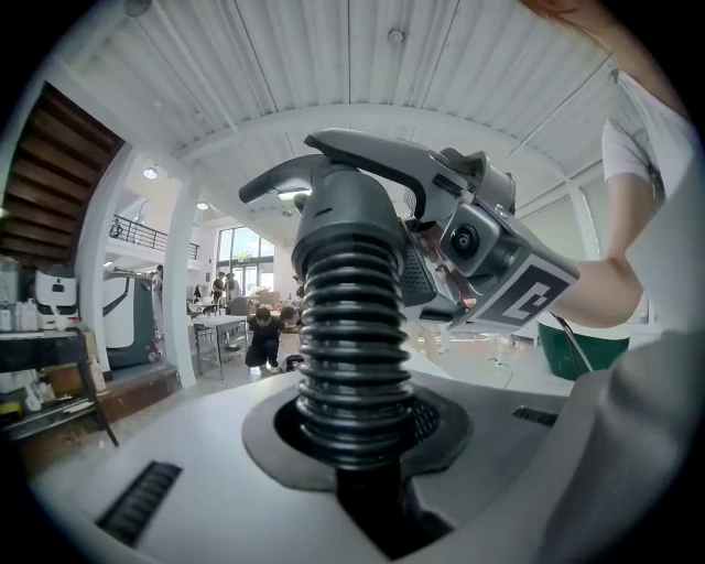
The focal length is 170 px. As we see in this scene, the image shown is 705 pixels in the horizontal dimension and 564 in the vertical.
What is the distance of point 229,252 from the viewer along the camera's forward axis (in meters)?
4.462

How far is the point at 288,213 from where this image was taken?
2811 millimetres

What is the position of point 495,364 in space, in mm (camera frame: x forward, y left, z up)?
(1809, -2043, -1133)

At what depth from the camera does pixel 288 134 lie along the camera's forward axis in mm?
1441

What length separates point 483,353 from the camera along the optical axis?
2.292 m

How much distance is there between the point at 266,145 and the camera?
1532mm

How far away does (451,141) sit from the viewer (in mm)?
1504

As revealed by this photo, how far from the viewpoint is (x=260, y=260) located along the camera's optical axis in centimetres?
443.5

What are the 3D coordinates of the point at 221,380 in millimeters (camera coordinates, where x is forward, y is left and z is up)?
(1671, 1686, -1251)

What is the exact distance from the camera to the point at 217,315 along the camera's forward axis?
2.172 meters

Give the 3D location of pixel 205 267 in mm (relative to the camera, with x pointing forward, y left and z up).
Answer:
(4615, 4979, 600)

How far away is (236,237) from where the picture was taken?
14.545ft
